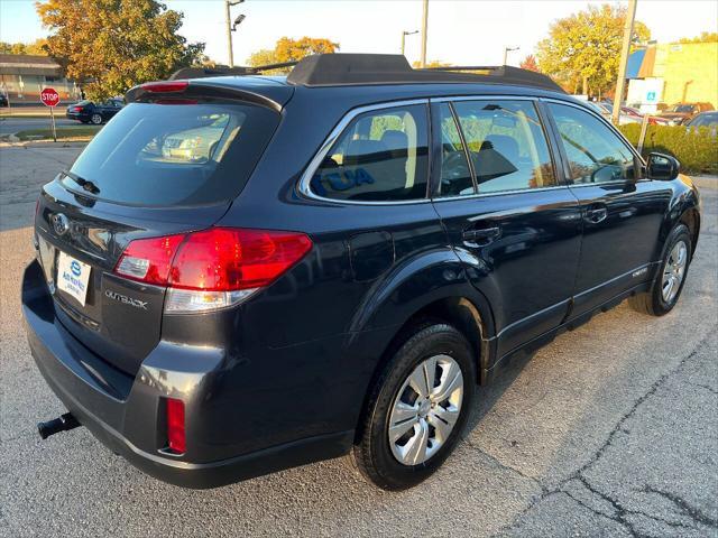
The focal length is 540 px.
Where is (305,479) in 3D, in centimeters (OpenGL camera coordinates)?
(-25, -99, -257)

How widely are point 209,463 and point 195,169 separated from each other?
3.46ft

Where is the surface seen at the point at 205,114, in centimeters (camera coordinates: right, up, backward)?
(-63, 63, -224)

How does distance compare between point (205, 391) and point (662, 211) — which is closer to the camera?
point (205, 391)

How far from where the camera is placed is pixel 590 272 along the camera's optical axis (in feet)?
11.3

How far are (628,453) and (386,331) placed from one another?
1.60 meters

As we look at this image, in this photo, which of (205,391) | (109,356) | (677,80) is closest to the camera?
(205,391)

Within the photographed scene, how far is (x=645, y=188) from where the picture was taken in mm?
3873

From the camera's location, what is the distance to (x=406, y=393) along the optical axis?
7.80 ft

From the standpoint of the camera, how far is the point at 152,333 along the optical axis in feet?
6.09

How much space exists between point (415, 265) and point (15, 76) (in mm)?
79131

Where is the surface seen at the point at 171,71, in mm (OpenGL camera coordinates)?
(-8419, 8872, -24375)

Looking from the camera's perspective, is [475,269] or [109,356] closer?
[109,356]

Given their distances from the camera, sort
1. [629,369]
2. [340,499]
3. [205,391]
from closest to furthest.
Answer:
[205,391]
[340,499]
[629,369]

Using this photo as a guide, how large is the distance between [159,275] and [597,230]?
267cm

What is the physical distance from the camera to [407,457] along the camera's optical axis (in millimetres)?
2422

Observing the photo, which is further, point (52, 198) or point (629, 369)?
point (629, 369)

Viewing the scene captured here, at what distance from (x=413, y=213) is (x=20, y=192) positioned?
9.67 meters

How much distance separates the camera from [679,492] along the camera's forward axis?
98.7 inches

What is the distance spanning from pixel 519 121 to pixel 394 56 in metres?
0.90

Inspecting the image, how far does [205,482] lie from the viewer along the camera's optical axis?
188cm

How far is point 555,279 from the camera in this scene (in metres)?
3.14

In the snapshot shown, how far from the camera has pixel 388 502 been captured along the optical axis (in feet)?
7.98
